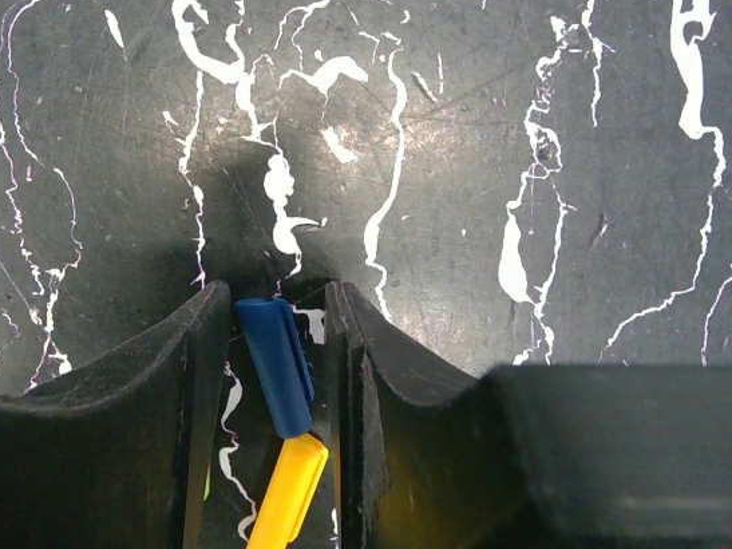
From the blue cap at (266, 320), how far is the yellow cap at (301, 458)? (Unit: inches)
Around 1.7 inches.
width of the blue cap at (266, 320)? (Unit: inches)
Around 0.6 inches.
Give the depth of the yellow cap at (301, 458) relative to the camera. (Unit: inches)
Around 6.1 inches.
